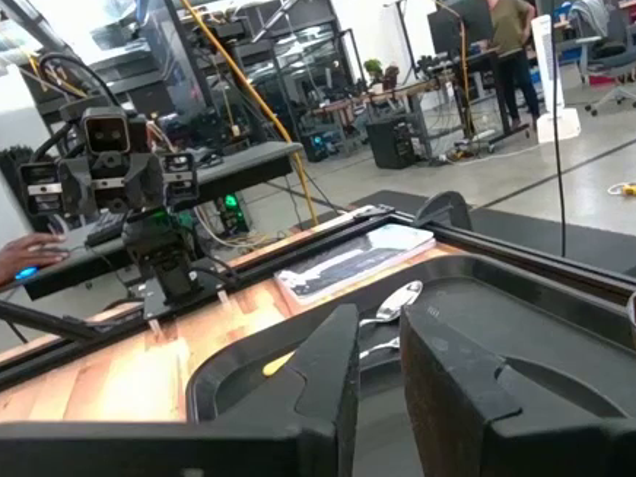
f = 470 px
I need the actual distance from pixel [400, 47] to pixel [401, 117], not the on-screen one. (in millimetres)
1194 mm
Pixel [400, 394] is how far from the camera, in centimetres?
41.7 cm
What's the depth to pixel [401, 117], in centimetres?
478.0 cm
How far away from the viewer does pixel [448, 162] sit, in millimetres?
4622 mm
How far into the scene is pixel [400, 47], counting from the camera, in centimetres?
544.0 cm
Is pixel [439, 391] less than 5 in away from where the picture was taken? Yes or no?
Yes
